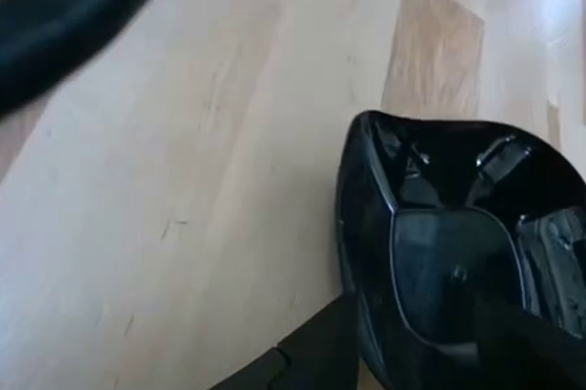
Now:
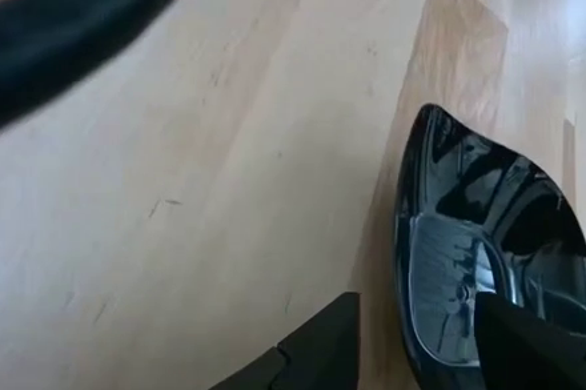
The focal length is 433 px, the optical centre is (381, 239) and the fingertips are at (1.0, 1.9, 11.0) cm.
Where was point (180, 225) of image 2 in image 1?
[190, 243]
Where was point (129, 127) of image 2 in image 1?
[136, 156]
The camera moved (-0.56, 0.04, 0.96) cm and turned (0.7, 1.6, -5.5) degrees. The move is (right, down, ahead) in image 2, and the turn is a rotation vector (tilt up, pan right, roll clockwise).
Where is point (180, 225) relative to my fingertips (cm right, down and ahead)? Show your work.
In image 1: (190, 243)
Lens distortion: small
With the camera's turn undone = (190, 243) rotated by (-0.7, -1.6, 5.5) degrees = (176, 229)
Shift in x = 176 - 180 = -4 px, too small to triangulate
Depth by eye ~ 9.5 cm
Right of the camera = (x - centre x) * depth / focal length = (180 - 381) * 9.5 / 433 = -4.4 cm
Down from the camera = (y - centre y) * depth / focal length = (225 - 239) * 9.5 / 433 = -0.3 cm
From the fingertips = (right, down, depth) - fingertips = (-4.4, -0.3, 9.5) - (1.0, 1.9, 11.0) = (-5.4, -2.2, -1.5) cm
Between the fingers? no
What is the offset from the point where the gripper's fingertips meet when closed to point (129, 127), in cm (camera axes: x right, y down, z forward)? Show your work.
In image 1: (136, 156)
Lens distortion: small, but there's too little parallax to triangulate reliably
Depth by eye ~ 9.5 cm
Right of the camera = (x - centre x) * depth / focal length = (129 - 381) * 9.5 / 433 = -5.5 cm
Down from the camera = (y - centre y) * depth / focal length = (127 - 239) * 9.5 / 433 = -2.5 cm
From the fingertips = (right, down, depth) - fingertips = (-5.5, -2.5, 9.5) - (1.0, 1.9, 11.0) = (-6.5, -4.4, -1.5) cm
Between the fingers? no
